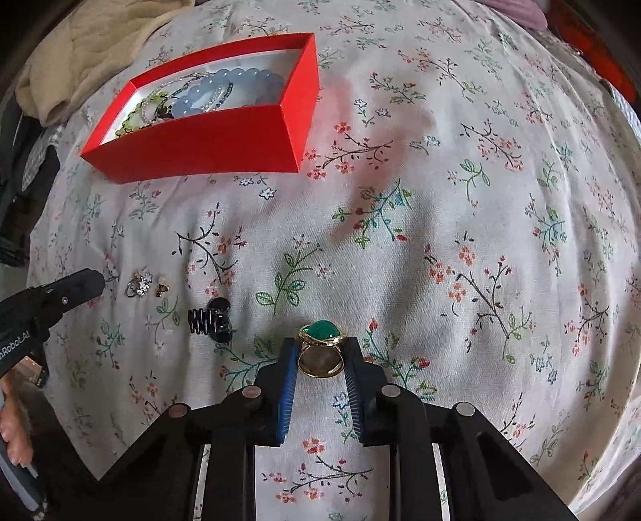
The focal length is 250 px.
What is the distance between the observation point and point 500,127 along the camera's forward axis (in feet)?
0.422

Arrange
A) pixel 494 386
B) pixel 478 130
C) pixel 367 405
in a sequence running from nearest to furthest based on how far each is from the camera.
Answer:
1. pixel 367 405
2. pixel 494 386
3. pixel 478 130

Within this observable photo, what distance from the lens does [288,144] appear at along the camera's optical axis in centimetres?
11.6

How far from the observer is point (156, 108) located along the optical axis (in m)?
0.122

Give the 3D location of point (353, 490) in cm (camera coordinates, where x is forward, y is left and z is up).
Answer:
(10.3, -1.8, -11.9)

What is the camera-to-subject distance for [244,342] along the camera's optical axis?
127 millimetres

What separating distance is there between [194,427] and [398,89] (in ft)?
0.769

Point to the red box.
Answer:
(208, 140)

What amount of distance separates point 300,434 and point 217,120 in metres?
0.167

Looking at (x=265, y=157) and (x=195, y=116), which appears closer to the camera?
(x=195, y=116)

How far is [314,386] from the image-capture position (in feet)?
0.392

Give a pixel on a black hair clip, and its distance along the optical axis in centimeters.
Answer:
[210, 319], 12.0 centimeters

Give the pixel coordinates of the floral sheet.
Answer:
[441, 200]

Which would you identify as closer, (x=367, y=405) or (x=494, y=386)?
(x=367, y=405)

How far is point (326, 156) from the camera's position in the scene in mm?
142

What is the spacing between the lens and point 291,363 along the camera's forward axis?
0.099 metres

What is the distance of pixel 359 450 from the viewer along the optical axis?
0.109 meters

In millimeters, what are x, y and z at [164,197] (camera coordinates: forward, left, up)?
(147, 116, 62)

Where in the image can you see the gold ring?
[321, 349]

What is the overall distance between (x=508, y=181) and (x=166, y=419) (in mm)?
215

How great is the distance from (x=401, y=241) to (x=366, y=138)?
77 millimetres
